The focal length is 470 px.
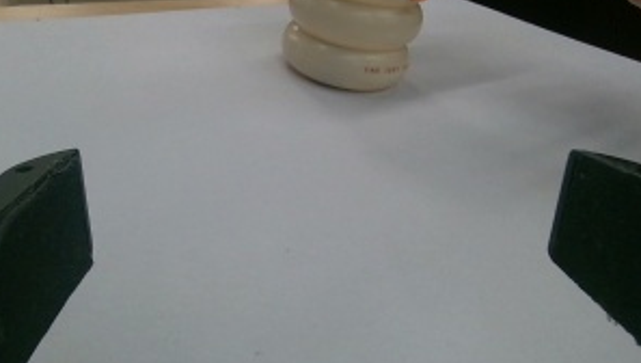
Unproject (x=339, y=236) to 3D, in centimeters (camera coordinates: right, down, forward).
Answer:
(0.9, 2.6, 22.5)

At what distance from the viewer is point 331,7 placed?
1.063ft

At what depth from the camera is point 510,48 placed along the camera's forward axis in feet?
1.771

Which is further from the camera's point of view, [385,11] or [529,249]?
[385,11]

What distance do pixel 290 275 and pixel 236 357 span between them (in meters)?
0.045

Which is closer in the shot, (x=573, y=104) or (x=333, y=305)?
(x=333, y=305)

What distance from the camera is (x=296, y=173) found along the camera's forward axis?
260 millimetres

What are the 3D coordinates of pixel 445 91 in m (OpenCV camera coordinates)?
(0.103, -0.075, 0.401)

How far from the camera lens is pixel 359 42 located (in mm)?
333

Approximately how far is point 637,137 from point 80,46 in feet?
1.457

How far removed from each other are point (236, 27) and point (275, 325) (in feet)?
1.093

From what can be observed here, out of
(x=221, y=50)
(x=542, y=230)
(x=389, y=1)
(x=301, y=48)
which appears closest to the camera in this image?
(x=542, y=230)

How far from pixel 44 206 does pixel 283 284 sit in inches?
5.19

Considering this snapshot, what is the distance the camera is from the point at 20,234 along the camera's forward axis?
65 mm

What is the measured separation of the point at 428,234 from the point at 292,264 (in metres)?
0.076

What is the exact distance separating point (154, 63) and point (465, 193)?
9.24 inches

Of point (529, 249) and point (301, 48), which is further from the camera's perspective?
point (301, 48)

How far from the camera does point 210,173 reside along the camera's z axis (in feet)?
0.797

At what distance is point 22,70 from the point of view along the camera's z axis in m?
0.291

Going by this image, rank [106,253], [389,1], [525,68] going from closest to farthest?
[106,253] < [389,1] < [525,68]

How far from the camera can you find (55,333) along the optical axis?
0.504ft

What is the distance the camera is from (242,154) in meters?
0.264

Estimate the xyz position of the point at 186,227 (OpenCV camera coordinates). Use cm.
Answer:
(-6.0, 2.1, 20.7)
